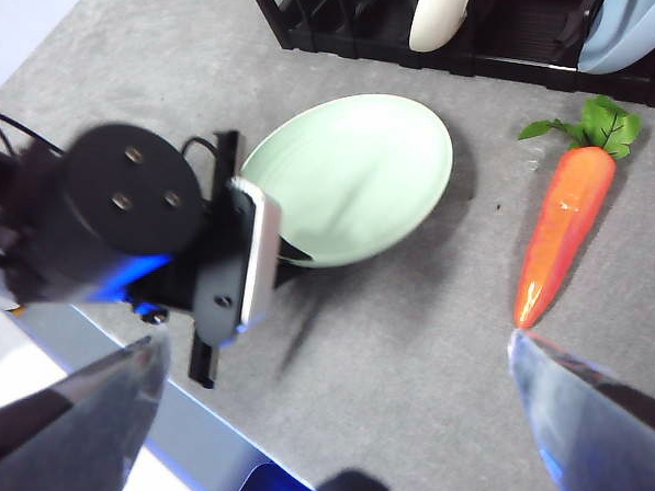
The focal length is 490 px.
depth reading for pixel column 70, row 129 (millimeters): 648
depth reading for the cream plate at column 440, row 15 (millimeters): 385
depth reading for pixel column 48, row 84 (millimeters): 720
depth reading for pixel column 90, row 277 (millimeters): 217
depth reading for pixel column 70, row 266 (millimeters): 211
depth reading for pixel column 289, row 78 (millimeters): 548
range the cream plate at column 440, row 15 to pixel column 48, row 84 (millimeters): 589
